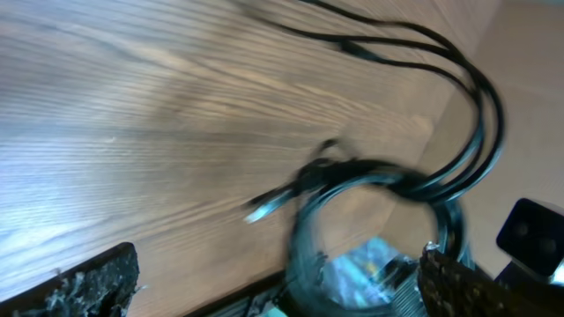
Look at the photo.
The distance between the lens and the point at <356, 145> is 0.565 metres.
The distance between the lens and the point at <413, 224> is 0.944 metres.
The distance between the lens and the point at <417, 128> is 0.766 metres.
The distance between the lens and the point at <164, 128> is 0.269 metres.
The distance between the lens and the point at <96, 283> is 0.075 metres.
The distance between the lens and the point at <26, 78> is 0.187 metres.
